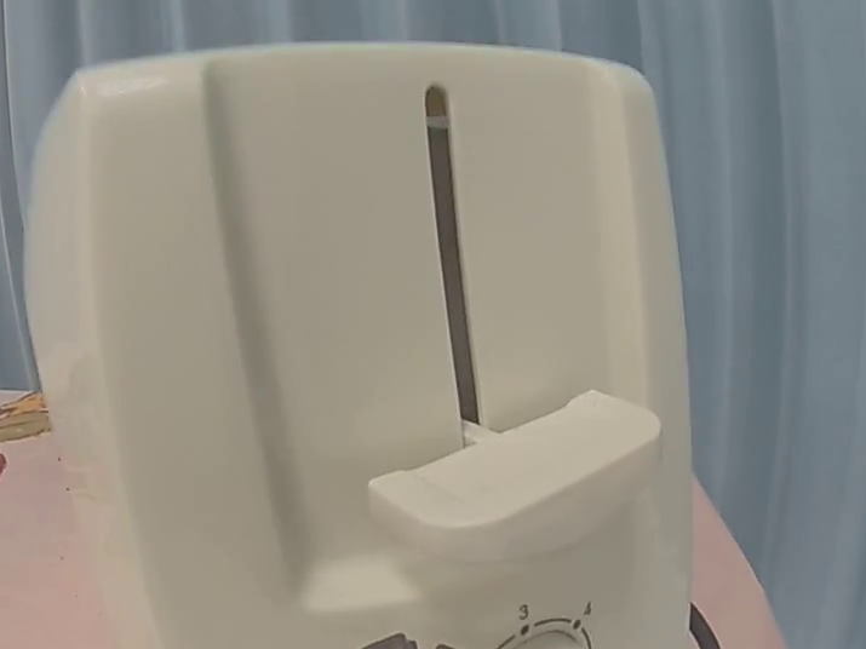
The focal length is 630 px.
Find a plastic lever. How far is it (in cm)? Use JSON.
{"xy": [514, 489], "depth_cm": 9.6}
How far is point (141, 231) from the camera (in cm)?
7.9
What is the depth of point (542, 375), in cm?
11.2
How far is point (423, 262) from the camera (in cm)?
9.7
